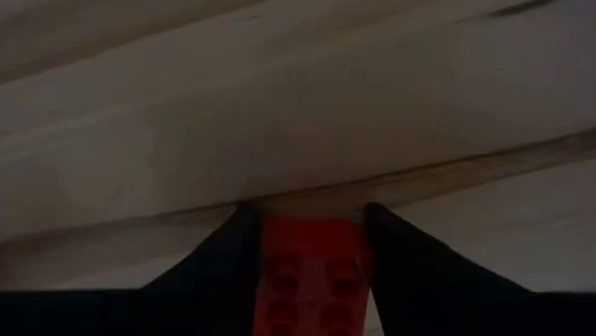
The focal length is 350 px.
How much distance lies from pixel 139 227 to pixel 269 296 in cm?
5.1

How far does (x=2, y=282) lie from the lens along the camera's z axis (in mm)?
123

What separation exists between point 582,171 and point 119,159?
0.445 feet

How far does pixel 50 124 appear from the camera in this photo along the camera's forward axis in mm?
102

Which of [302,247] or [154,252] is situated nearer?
[302,247]

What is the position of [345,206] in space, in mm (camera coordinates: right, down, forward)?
(14, 12, 107)

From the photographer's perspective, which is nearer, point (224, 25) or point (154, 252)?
point (224, 25)

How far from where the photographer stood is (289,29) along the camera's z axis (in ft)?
0.30

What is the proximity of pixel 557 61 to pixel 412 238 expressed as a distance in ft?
0.20

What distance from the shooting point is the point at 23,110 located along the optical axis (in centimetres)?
10.1

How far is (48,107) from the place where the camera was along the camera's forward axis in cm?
10.0

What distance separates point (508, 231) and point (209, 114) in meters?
0.10

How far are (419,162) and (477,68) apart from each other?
2.9 centimetres

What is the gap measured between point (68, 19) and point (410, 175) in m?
0.11

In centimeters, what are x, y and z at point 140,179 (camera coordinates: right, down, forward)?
(-4.9, 0.4, 10.7)

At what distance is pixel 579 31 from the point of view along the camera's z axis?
3.51 inches

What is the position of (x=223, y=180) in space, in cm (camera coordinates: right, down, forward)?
(-2.3, 0.4, 10.6)

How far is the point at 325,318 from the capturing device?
0.09m

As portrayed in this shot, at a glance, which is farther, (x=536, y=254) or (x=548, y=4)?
(x=536, y=254)

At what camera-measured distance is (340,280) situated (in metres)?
0.09

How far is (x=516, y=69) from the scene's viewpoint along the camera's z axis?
0.09 metres
